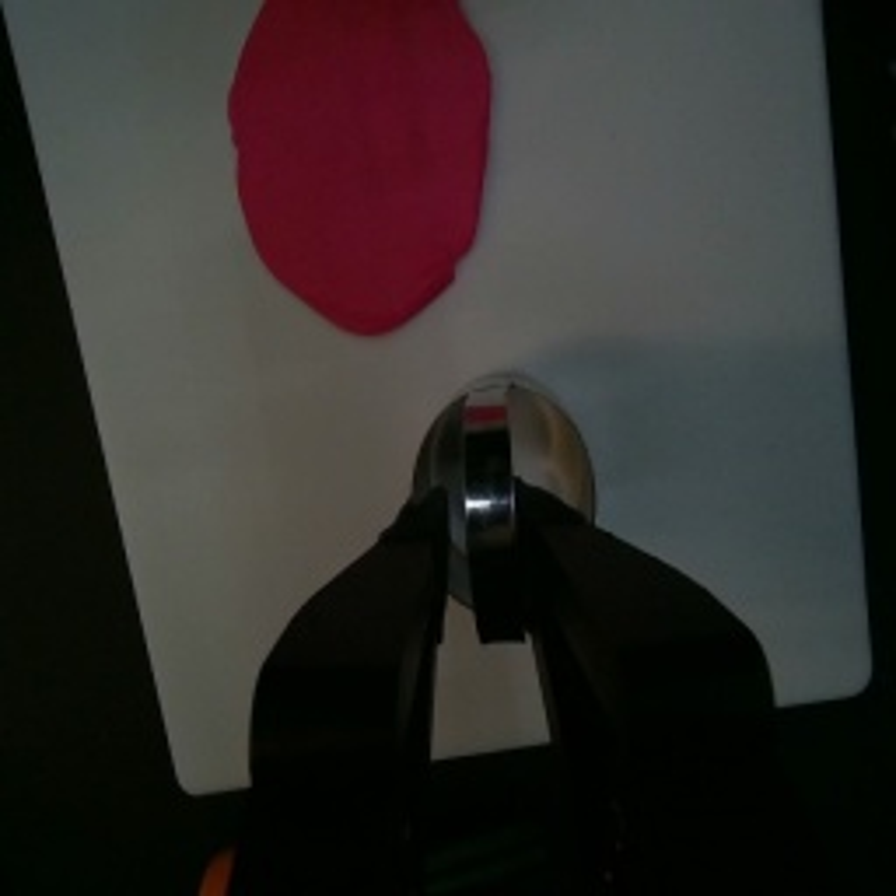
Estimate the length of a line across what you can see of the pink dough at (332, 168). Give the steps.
Real size: about 9.2 cm
Opposite edges: (239, 168), (484, 168)
Size in pixels = 484 - 239 = 245 px
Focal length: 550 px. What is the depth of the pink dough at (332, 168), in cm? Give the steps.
Depth = focal length * real size / size in pixels = 550 * 9.2 / 245 = 20.7 cm
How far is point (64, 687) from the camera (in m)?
0.246
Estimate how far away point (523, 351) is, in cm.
20.1
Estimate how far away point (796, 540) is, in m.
0.195
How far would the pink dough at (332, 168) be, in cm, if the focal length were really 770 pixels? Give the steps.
Depth = focal length * real size / size in pixels = 770 * 9.2 / 245 = 28.9 cm
